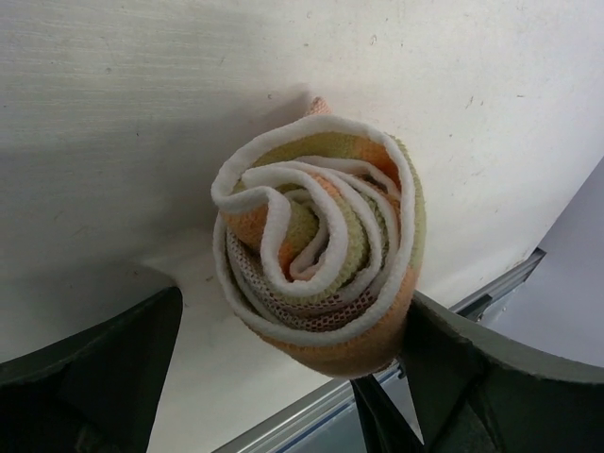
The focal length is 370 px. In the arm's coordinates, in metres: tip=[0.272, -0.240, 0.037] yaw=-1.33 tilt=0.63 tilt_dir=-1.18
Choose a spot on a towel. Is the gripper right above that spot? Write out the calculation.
Towel: at (319, 230)
Where the gripper would land: (252, 249)
Offset right in the image ≈ -0.005 m (measured in the arm's xy plane; from this camera angle, the point appears right of the landing spot)
Offset up in the image ≈ 0.054 m
Image right, in the arm's axes = (cos(yaw), sin(yaw)) = (cos(-1.33), sin(-1.33)) = (0.238, -0.971)
Image up, in the arm's axes = (-sin(yaw), cos(yaw)) = (0.971, 0.238)
Move = offset right × image right + offset up × image up = -0.005 × (0.238, -0.971) + 0.054 × (0.971, 0.238) = (0.051, 0.018) m
Target = tip + move = (0.272, -0.240) + (0.051, 0.018) = (0.323, -0.222) m
Distance to move = √(0.051² + 0.018²) = 0.054 m
Lined up (within 0.02 m)? 0.054 ≥ 0.02, so no
